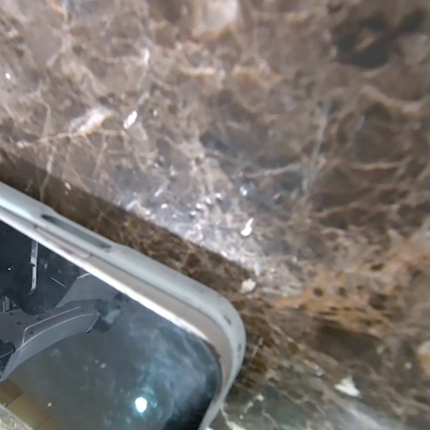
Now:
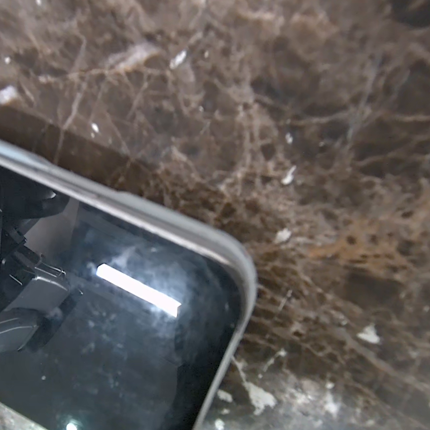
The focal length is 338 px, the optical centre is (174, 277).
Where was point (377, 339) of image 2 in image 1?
[356, 392]
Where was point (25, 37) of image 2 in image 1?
[2, 108]
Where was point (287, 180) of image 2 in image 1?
[246, 231]
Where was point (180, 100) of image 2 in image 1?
[137, 158]
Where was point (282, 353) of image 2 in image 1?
[260, 397]
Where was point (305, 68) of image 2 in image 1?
[252, 120]
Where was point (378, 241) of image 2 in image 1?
[347, 294]
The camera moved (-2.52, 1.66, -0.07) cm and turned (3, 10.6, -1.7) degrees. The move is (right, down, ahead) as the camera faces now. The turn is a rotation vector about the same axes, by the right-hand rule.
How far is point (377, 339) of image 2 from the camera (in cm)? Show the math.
Same point in image 1: (356, 392)
Lens distortion: small, but non-square pixels can throw off triangulation
Estimated depth: about 8.8 cm
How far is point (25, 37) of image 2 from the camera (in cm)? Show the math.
Same point in image 1: (2, 108)
Lens distortion: small, but non-square pixels can throw off triangulation
Estimated depth: about 8.6 cm
